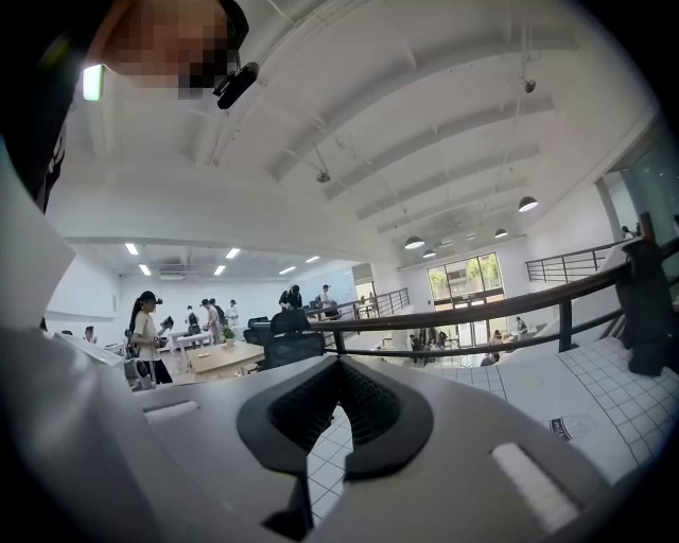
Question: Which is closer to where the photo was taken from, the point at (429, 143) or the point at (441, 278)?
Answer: The point at (429, 143).

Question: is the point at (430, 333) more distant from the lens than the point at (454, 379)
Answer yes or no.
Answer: Yes.

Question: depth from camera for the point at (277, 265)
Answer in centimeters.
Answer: 553cm.

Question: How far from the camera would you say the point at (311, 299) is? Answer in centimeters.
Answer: 561cm.

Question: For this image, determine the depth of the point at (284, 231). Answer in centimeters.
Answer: 276cm.

